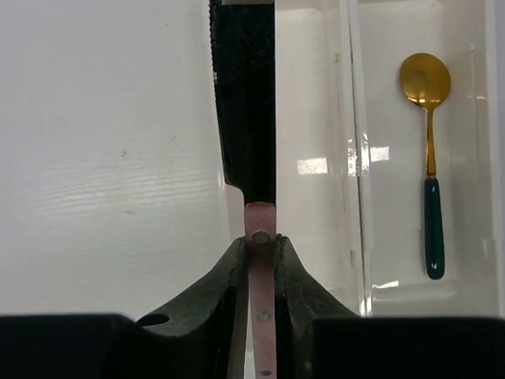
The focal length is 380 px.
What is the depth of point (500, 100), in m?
0.31
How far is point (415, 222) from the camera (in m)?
0.32
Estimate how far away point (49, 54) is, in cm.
31.3
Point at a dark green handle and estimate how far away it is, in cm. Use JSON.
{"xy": [434, 230], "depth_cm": 30.9}
